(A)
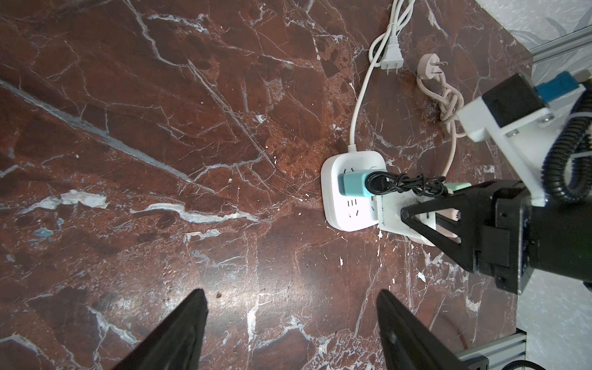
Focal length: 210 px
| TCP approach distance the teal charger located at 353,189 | 16 centimetres. |
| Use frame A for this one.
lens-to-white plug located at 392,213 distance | 25 centimetres. |
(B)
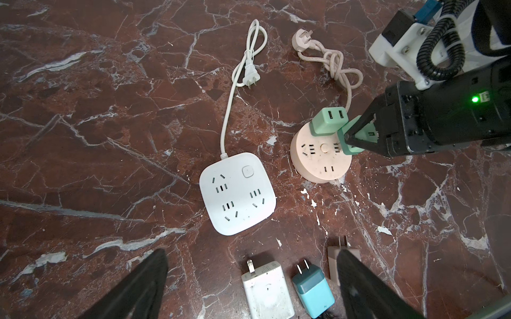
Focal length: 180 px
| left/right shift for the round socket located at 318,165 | Right: 11 centimetres. |
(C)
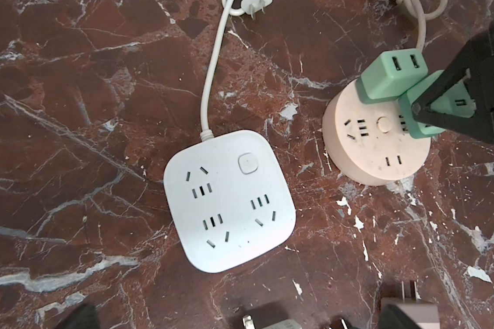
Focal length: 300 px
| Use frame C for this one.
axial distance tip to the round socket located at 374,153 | 18 centimetres. |
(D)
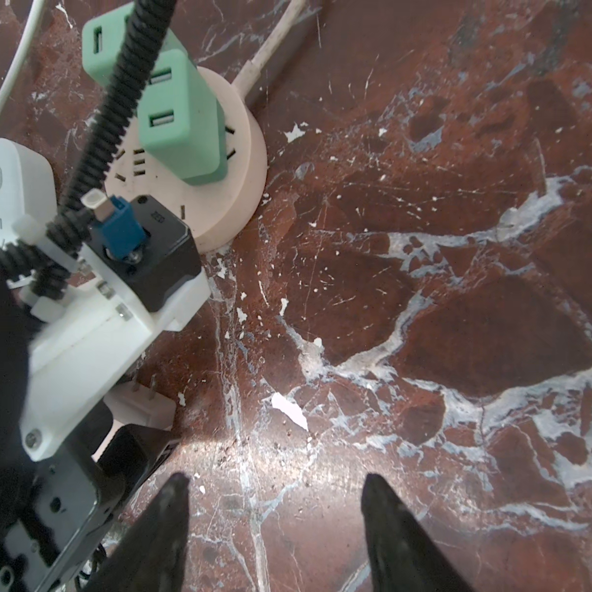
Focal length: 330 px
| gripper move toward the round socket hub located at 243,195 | Left: 1 centimetre, up: 5 centimetres, forward: 13 centimetres. |
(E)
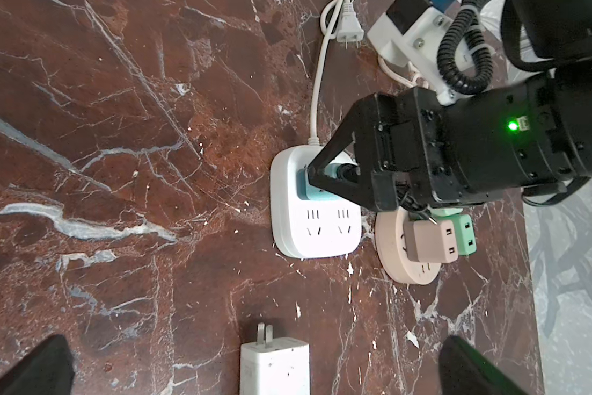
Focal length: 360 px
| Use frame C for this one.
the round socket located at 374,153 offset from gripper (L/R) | Right: 13 centimetres. |
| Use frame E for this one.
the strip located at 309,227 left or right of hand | Right. |
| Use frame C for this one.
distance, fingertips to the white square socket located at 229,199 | 15 centimetres. |
